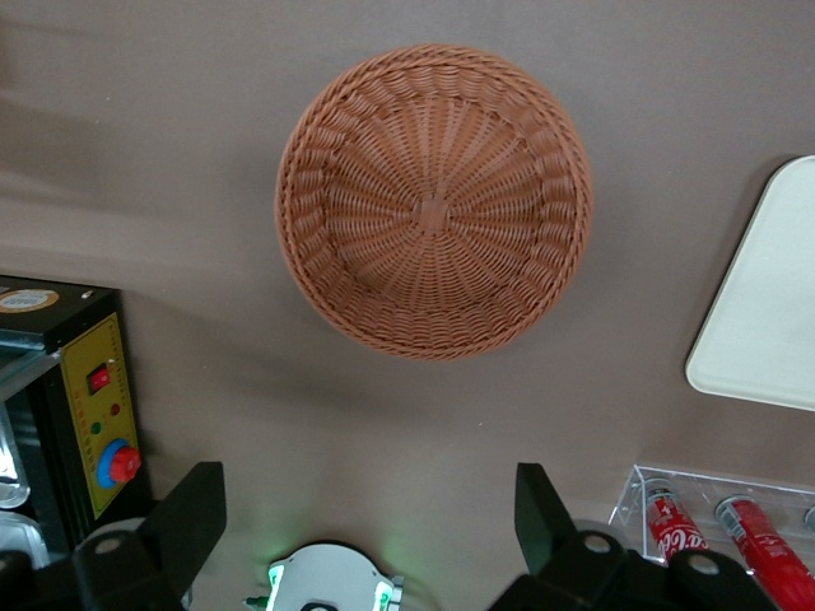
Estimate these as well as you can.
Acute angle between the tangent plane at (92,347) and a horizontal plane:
88°
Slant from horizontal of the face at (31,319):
90°
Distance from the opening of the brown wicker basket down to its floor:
4.3 centimetres
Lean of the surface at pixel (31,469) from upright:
71°
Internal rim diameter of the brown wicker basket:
27.4 centimetres
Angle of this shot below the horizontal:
66°
